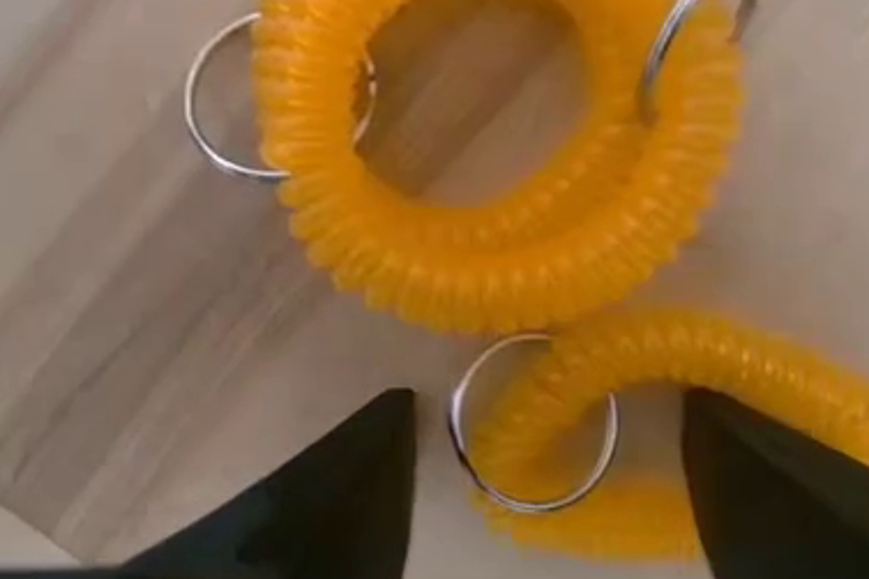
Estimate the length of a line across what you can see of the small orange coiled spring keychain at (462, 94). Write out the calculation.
Real span ≈ 6.2 cm
Endpoints: (233, 25), (721, 172)
Span in pixels = √((721 - 233)² + (172 - 25)²) = 510 px
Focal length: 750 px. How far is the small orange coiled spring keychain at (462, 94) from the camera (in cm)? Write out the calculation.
Depth = focal length × real span / span in pixels = 750 × 6.2 / 510 = 9.1 cm
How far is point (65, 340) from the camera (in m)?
0.102
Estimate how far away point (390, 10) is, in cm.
8.2
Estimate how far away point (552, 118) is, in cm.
9.5
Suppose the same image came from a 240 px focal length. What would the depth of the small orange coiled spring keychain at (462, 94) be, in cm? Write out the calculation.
Depth = focal length × real span / span in pixels = 240 × 6.2 / 510 = 2.9 cm
